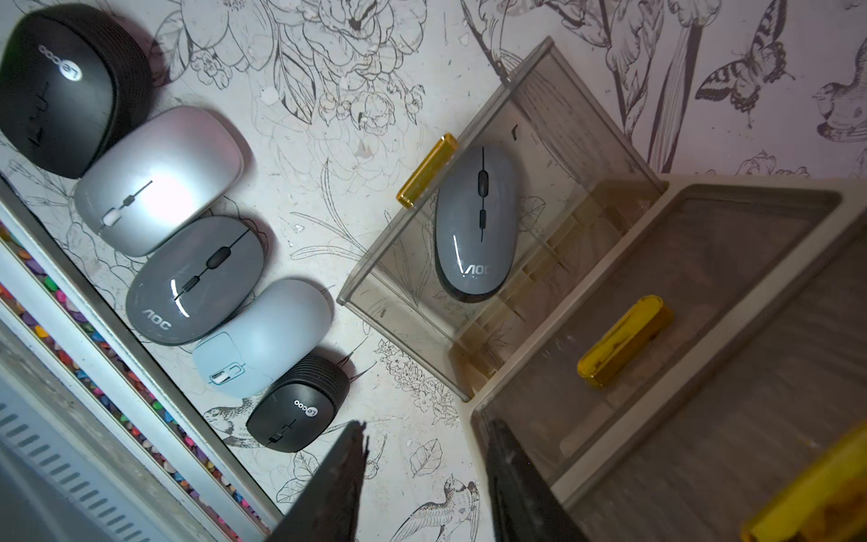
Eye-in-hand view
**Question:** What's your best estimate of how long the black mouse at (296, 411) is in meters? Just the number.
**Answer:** 0.094

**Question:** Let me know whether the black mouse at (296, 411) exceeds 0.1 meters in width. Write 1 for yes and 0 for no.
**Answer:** 0

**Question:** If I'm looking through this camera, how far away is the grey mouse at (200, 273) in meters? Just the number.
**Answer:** 0.210

